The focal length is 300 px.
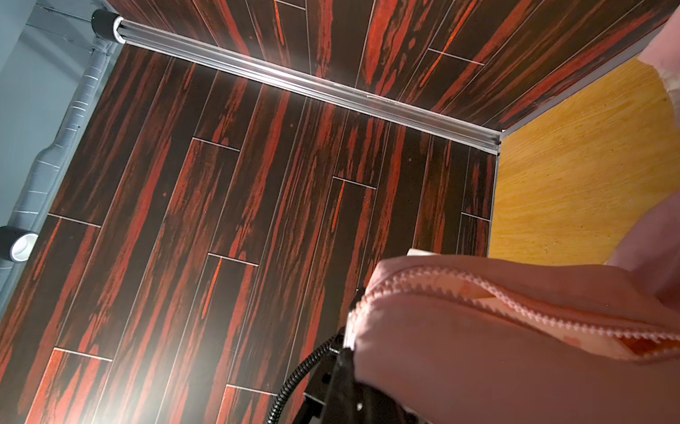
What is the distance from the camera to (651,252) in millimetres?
298

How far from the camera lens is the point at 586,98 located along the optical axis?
468mm

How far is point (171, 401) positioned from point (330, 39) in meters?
0.744

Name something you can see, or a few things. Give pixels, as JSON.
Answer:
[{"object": "small light-pink thin-fabric jacket", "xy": [547, 390]}, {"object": "pink zipper teeth", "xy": [524, 305]}]

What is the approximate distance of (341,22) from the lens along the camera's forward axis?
20.49 inches

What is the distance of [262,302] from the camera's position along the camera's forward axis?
682 millimetres

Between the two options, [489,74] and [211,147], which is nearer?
[489,74]

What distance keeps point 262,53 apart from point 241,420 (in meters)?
0.740

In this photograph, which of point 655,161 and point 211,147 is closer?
point 655,161

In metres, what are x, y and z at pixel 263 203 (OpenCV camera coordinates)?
(-0.173, -0.021, 0.710)

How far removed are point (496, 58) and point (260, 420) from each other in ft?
2.625

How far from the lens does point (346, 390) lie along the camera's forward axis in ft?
0.255

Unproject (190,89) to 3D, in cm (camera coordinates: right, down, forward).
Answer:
(-35.8, -28.1, 73.2)

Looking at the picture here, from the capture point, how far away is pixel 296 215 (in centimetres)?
71.3

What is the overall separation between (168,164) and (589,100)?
836 millimetres

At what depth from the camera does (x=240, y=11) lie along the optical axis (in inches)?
22.14

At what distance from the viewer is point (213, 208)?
69.9cm
